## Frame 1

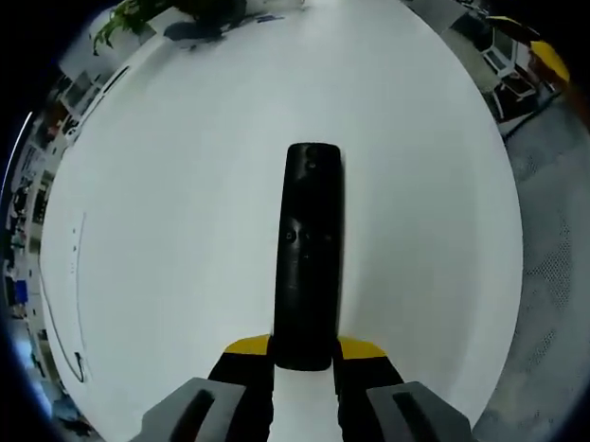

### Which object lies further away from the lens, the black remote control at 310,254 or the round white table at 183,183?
round white table

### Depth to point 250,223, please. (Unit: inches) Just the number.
5.6

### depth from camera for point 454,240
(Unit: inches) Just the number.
4.8

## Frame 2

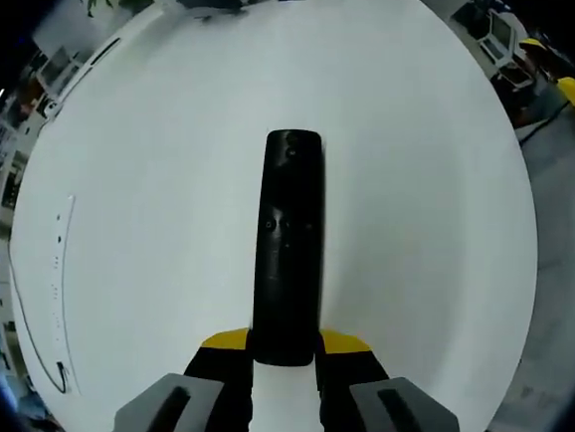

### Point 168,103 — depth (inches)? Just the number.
6.8

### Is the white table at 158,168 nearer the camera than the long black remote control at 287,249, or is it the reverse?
long black remote control

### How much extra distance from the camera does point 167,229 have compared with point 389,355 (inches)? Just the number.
1.2

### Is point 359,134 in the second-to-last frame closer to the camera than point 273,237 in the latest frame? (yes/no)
No.

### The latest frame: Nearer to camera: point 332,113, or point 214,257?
point 214,257

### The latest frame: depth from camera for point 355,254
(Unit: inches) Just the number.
5.2

